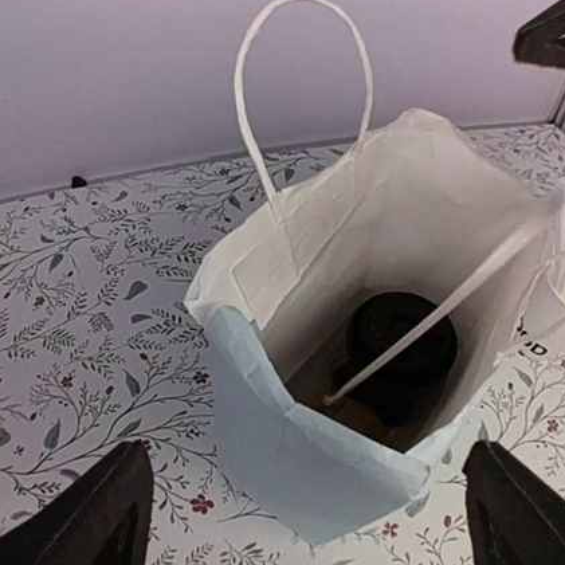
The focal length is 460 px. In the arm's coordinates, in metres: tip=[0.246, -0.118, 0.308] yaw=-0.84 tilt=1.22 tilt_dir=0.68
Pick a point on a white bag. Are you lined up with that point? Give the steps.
White bag: pixel (414, 214)
Going straight down, the gripper lands at: (262, 557)
Gap right in the image ≈ 0.098 m
Gap up in the image ≈ 0.224 m
Image right, in the arm's axes = (cos(yaw), sin(yaw)) = (cos(-0.84), sin(-0.84)) = (0.667, -0.745)
Image up, in the arm's axes = (-sin(yaw), cos(yaw)) = (0.745, 0.667)
Move = gap right × image right + gap up × image up = 0.098 × (0.667, -0.745) + 0.224 × (0.745, 0.667) = (0.232, 0.076) m
Target = tip + move = (0.246, -0.118) + (0.232, 0.076) = (0.478, -0.042) m
Length of the move = √(0.232² + 0.076²) = 0.244 m
Lined up (within 0.02 m)? 0.244 ≥ 0.02, so no
